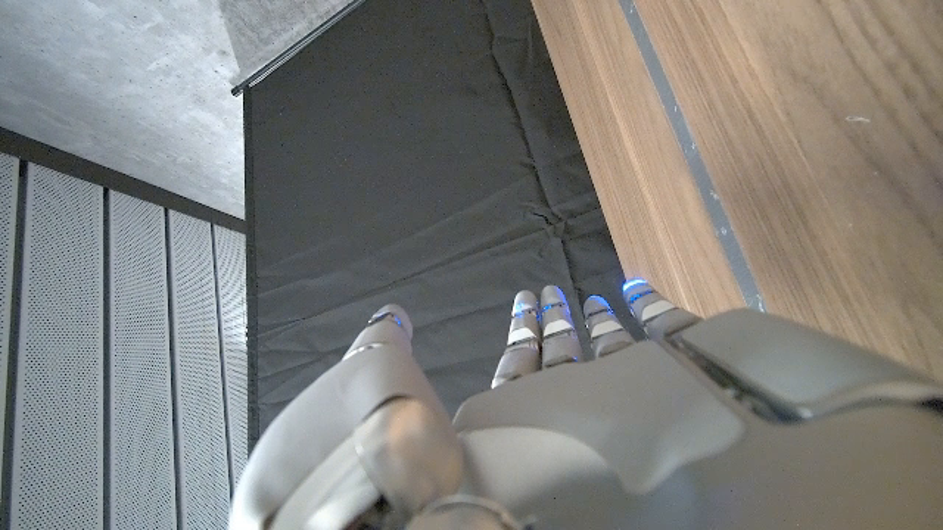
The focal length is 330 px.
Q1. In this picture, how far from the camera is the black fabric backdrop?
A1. 74.6 centimeters

